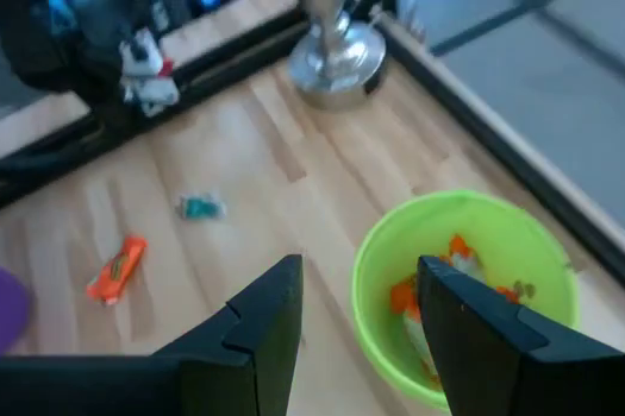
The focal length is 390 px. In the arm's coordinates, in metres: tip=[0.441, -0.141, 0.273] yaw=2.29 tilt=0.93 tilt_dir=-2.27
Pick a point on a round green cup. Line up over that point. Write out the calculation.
Round green cup: pixel (495, 237)
Where the gripper would land: (403, 372)
Error right in the picture ≈ 0.080 m
Error up in the picture ≈ 0.102 m
Picture right, in the arm's axes = (cos(yaw), sin(yaw)) = (cos(2.29), sin(2.29)) = (-0.659, 0.752)
Picture up, in the arm's axes = (-sin(yaw), cos(yaw)) = (-0.752, -0.659)
Move = error right * picture right + error up * picture up = 0.080 * (-0.659, 0.752) + 0.102 * (-0.752, -0.659) = (-0.129, -0.007) m
New position = tip + move = (0.441, -0.141) + (-0.129, -0.007) = (0.312, -0.148) m
Length of the move = sqrt((-0.129)^2 + (-0.007)^2) = 0.129 m
Lined up already (within 0.02 m)? 0.129 >= 0.02, so no
